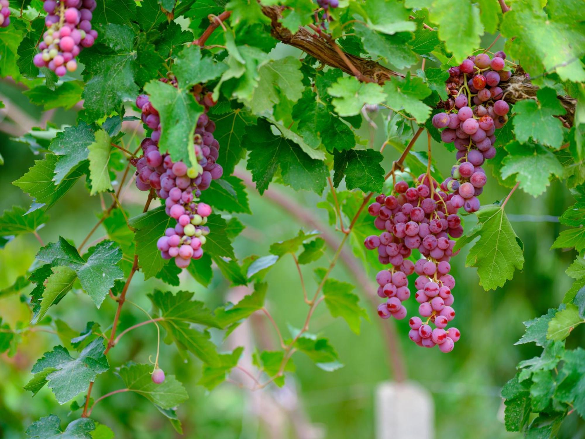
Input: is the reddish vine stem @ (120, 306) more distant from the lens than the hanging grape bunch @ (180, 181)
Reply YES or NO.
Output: YES
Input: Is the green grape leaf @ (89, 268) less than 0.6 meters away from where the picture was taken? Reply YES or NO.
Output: NO
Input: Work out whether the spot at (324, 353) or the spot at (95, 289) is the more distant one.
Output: The spot at (324, 353)
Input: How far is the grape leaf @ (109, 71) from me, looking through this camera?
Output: 1.024 meters
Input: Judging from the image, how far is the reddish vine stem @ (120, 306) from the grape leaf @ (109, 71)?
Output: 0.336 meters
